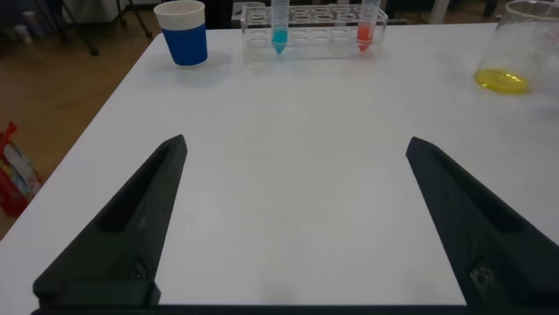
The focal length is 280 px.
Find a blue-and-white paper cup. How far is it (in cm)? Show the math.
Pixel: (181, 17)
Edge pixels: (163, 34), (204, 31)
Size in the image = sqrt((204 - 163)**2 + (34 - 31)**2) = 41 px
Actual size ~ 6.3 cm
Depth = focal length * actual size / size in the image = 280 * 6.3 / 41 = 43.0 cm
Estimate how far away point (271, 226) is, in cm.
26.0
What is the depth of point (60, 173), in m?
0.311
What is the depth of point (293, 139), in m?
0.346
